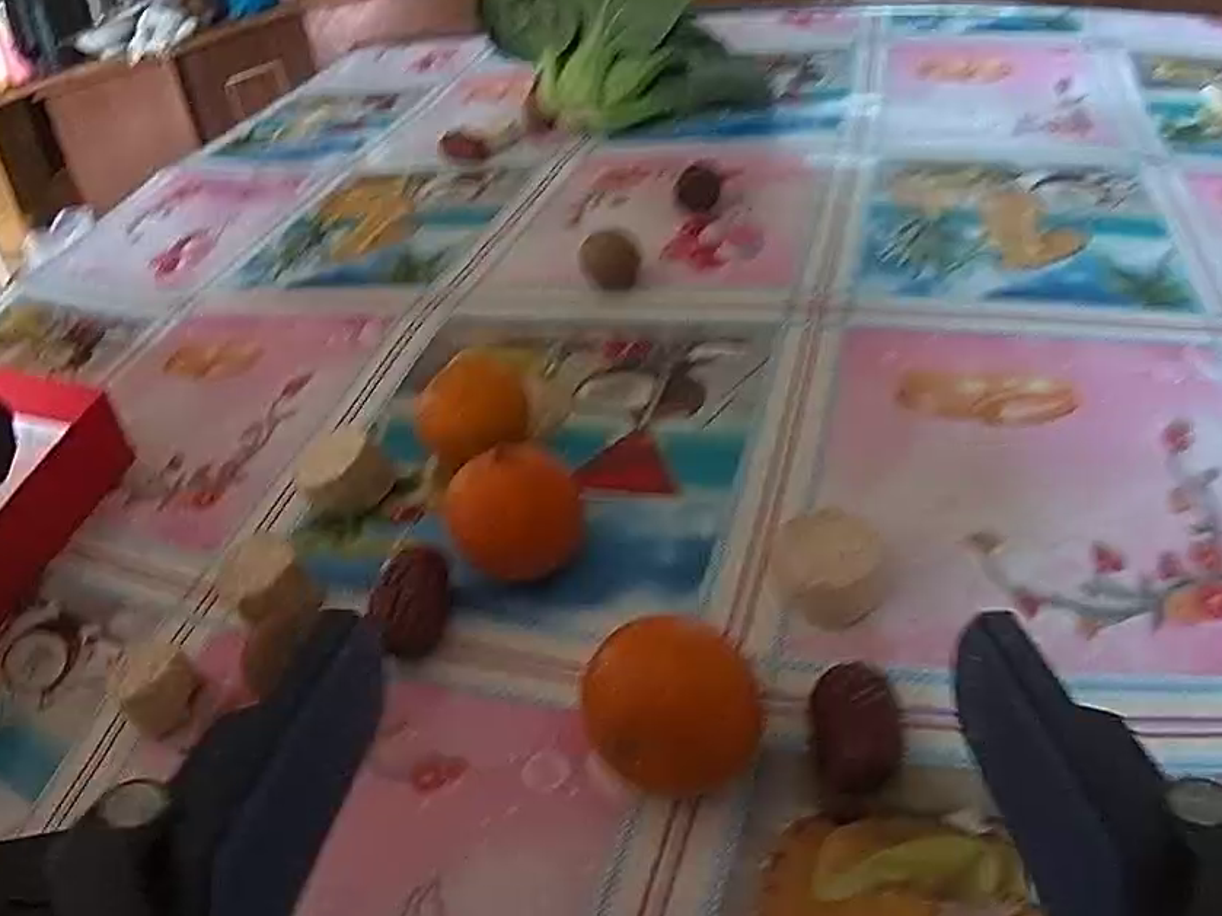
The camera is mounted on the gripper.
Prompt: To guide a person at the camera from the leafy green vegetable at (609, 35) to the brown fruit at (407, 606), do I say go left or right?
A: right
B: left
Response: B

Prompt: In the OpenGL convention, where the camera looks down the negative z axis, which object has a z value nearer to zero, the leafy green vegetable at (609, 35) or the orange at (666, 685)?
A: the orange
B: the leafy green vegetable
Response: A

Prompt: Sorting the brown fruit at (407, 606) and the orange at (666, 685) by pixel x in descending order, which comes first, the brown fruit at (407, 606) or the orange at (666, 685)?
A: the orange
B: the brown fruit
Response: A

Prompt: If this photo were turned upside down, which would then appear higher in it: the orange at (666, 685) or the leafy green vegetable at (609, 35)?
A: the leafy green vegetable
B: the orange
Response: B

